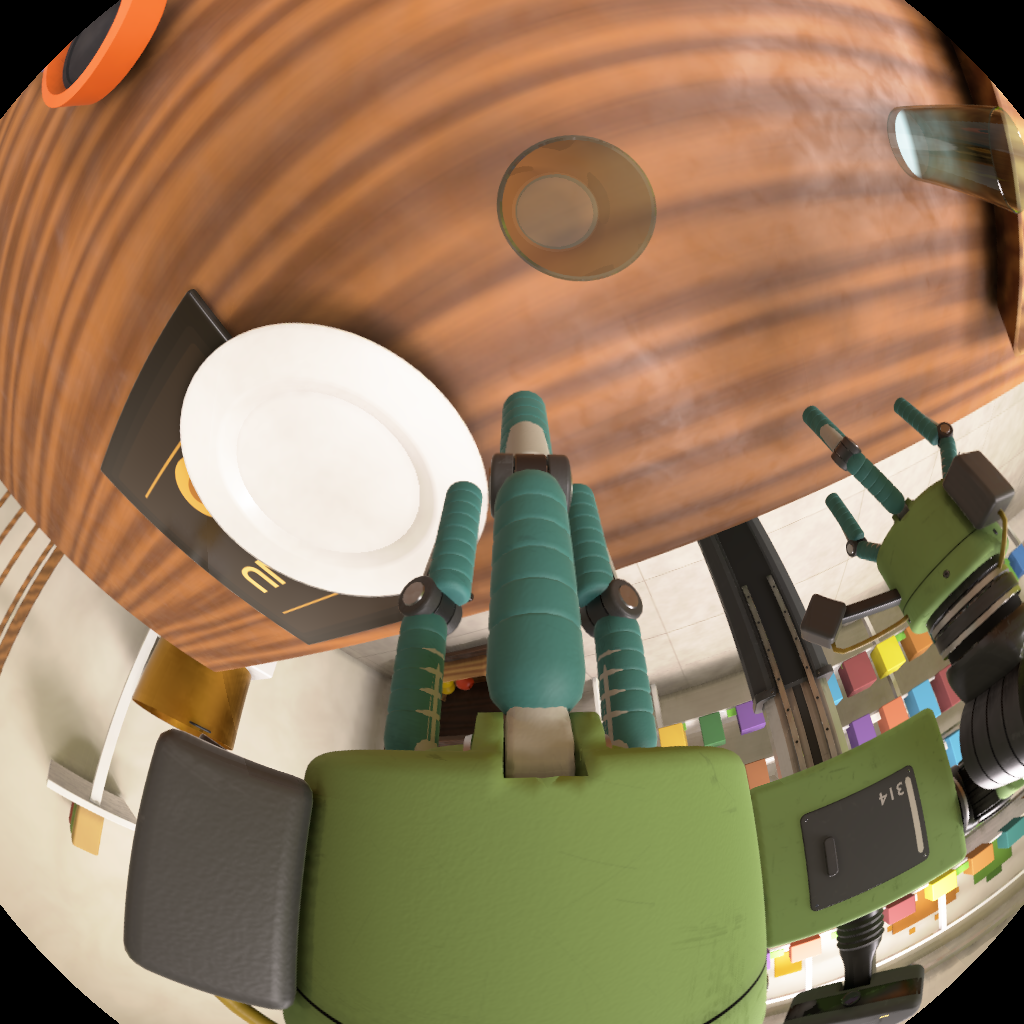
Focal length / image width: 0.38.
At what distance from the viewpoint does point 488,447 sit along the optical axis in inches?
11.47

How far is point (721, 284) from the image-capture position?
0.198 meters

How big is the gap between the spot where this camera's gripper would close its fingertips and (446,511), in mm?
27

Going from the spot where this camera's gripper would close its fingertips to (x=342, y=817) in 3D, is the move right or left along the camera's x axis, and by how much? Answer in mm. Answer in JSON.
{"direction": "left", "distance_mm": 23}

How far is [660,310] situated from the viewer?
215 mm

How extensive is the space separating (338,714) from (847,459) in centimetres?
257.6

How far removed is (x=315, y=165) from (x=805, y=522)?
1989 millimetres

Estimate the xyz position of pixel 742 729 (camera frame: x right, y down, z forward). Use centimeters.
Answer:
(141.9, 133.9, 183.9)

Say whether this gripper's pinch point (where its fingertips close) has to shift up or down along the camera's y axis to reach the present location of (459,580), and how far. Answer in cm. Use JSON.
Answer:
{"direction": "down", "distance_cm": 2.7}

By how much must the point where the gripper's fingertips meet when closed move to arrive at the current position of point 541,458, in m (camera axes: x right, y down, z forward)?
(0.003, -0.003, -0.053)

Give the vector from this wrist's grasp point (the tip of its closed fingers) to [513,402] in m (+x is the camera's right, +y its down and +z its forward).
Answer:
(-0.003, -0.025, -0.018)

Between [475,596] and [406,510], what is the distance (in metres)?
0.152

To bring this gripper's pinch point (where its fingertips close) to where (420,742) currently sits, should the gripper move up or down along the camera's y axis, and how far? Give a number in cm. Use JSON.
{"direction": "down", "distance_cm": 6.2}

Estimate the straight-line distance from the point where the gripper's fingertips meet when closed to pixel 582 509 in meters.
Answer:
0.022

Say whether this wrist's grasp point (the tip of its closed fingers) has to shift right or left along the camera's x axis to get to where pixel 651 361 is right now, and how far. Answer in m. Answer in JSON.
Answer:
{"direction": "right", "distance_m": 0.092}

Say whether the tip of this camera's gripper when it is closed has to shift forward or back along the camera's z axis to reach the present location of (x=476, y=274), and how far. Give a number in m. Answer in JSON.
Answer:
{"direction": "forward", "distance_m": 0.073}

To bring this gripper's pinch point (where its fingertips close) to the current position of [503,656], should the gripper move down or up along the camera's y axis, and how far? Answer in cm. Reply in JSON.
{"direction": "down", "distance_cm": 2.6}

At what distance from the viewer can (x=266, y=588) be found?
415 mm

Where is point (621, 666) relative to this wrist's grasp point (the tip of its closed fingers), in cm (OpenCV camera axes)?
(2.5, 4.8, -3.7)

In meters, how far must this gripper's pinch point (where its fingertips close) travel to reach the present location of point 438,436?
0.141
